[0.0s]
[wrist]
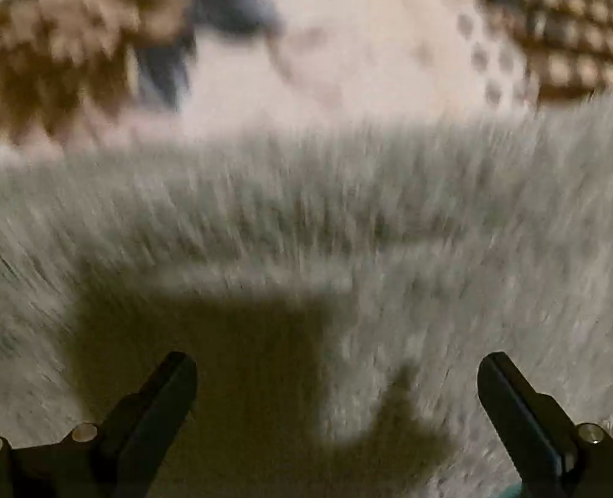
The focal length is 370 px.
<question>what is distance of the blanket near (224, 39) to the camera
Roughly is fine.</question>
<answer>129 millimetres</answer>
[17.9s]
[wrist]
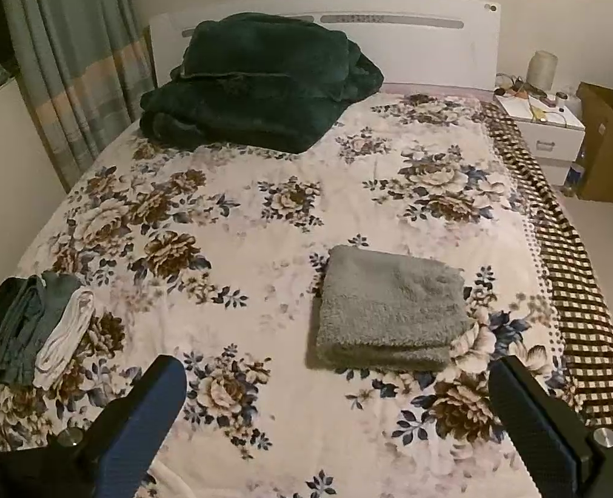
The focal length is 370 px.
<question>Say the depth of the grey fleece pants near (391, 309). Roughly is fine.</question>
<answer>639 millimetres</answer>
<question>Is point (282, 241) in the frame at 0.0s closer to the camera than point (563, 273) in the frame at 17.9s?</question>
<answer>yes</answer>
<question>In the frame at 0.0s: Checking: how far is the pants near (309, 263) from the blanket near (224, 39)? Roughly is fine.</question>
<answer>95 millimetres</answer>
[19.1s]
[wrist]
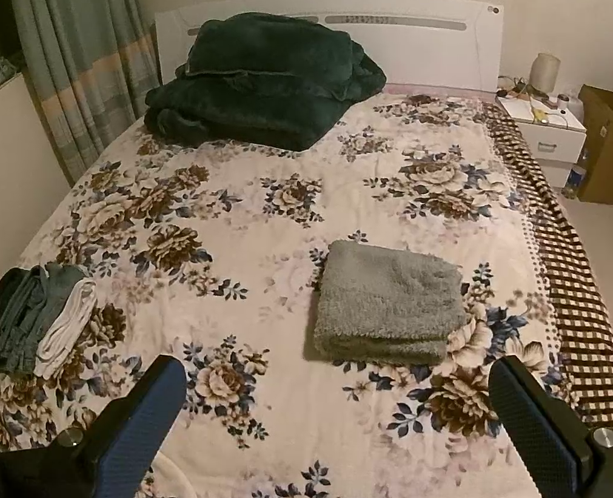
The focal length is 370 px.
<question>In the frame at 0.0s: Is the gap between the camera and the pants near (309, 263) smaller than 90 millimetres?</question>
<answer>no</answer>
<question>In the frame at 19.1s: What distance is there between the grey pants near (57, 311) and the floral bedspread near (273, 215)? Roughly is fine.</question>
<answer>599 millimetres</answer>
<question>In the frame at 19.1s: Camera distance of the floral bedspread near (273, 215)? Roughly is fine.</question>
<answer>957 millimetres</answer>
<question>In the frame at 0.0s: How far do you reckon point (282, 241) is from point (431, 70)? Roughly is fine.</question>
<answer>91 millimetres</answer>
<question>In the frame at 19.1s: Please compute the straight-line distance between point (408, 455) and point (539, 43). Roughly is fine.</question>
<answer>1827 millimetres</answer>
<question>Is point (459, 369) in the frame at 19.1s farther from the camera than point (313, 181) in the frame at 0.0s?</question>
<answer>yes</answer>
